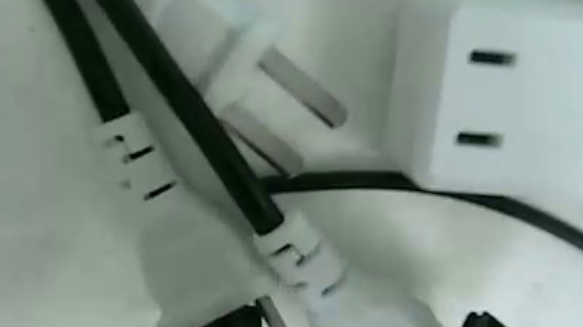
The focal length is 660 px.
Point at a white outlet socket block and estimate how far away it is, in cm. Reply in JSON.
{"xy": [526, 97], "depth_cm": 10.4}
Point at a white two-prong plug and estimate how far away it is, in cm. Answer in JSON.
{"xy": [211, 24], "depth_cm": 11.1}
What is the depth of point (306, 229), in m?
0.120
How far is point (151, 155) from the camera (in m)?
0.117
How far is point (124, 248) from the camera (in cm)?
12.3
